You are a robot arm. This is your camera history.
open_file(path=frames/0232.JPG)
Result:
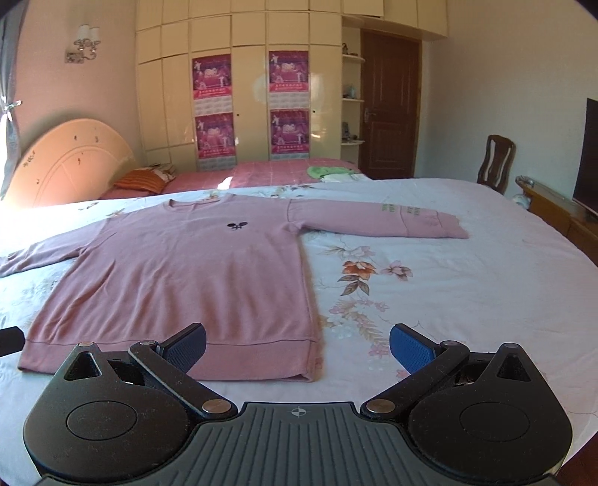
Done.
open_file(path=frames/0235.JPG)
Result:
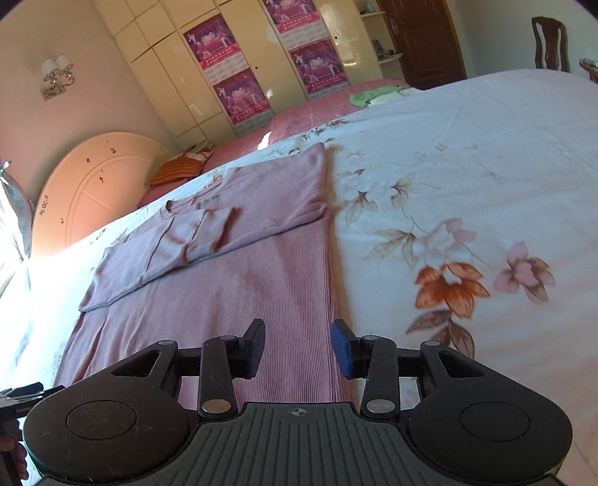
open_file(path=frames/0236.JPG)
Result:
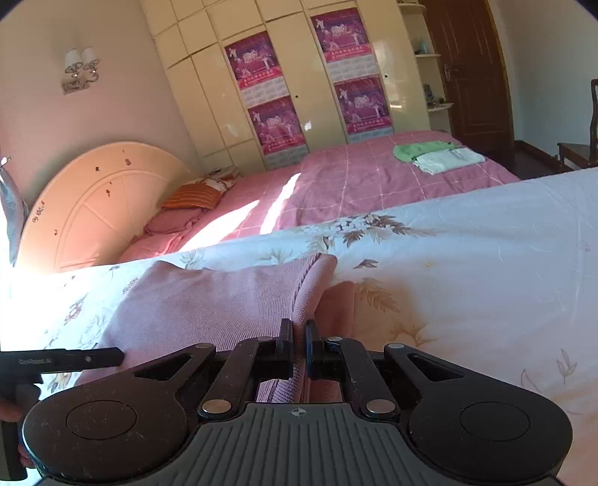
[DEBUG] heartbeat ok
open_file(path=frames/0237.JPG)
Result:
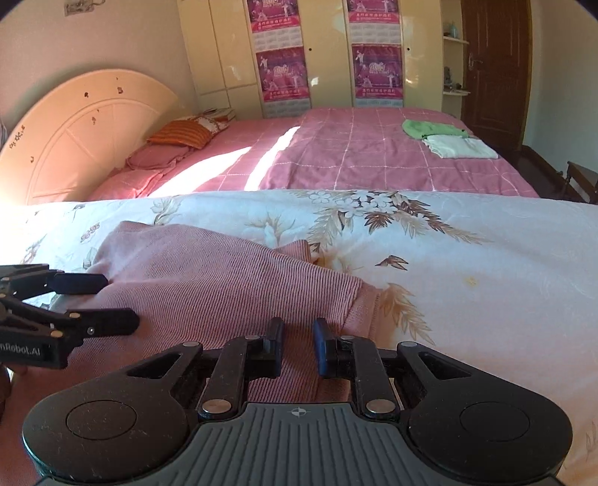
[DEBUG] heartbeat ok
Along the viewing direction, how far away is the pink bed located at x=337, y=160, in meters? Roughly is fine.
0.9
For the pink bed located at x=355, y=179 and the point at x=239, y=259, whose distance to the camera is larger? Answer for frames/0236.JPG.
pink bed located at x=355, y=179
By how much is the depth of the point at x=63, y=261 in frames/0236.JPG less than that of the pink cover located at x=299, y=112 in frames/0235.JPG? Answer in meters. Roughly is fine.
0.7
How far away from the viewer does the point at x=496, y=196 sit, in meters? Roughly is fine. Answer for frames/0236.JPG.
0.3
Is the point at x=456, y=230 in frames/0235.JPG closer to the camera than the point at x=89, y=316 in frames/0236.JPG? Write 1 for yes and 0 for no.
1
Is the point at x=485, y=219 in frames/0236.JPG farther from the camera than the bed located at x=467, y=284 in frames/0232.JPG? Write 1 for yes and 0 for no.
0
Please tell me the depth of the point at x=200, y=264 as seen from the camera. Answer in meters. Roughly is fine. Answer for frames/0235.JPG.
0.3
